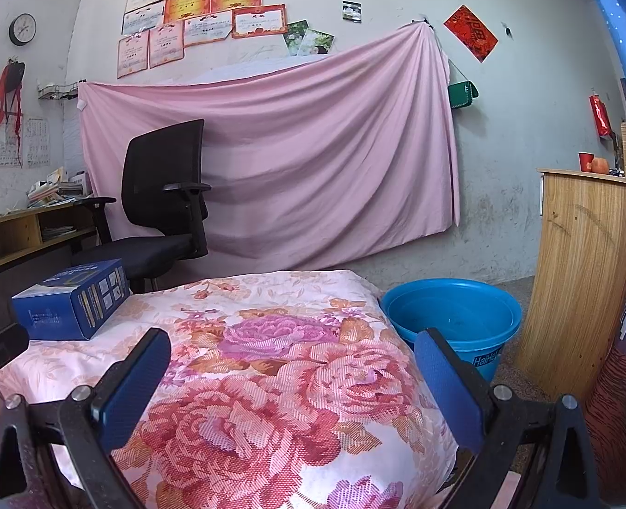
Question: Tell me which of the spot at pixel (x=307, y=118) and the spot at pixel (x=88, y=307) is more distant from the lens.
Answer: The spot at pixel (x=307, y=118) lies farther out.

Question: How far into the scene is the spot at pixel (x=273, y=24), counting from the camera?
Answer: Maybe 42.3 in.

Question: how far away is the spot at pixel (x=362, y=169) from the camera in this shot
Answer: Roughly 49.7 in.

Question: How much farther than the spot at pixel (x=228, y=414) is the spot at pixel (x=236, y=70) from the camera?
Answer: Approximately 37.0 in.

